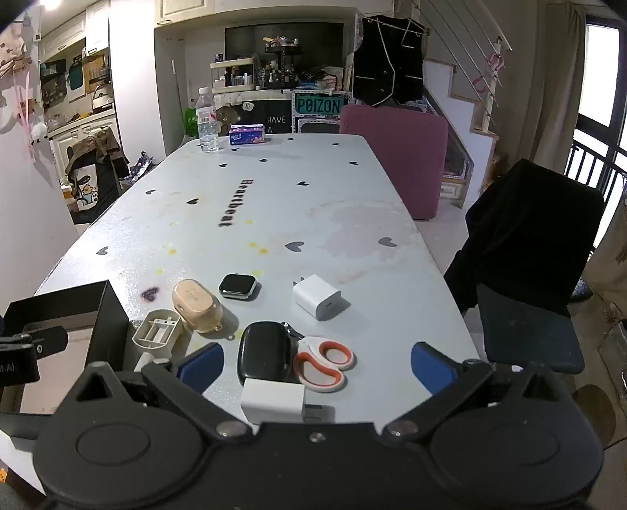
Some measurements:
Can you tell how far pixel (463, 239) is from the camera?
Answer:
Approximately 72.1 in
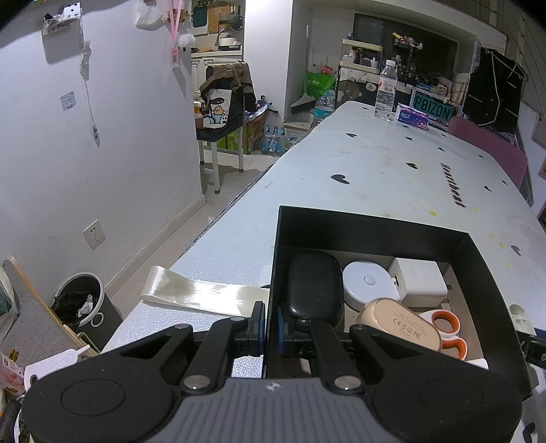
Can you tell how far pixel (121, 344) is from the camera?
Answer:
Approximately 6.8 in
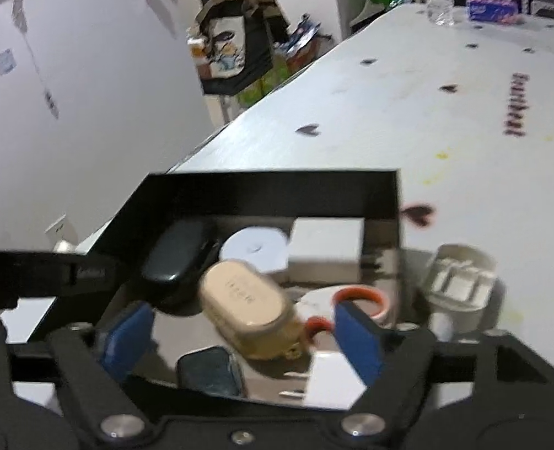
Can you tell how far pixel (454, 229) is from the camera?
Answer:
Approximately 12.4 in
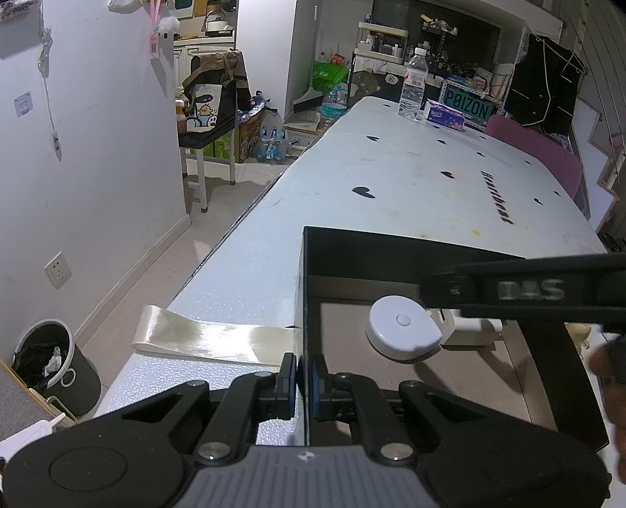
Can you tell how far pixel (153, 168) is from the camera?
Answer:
Approximately 42.7 in
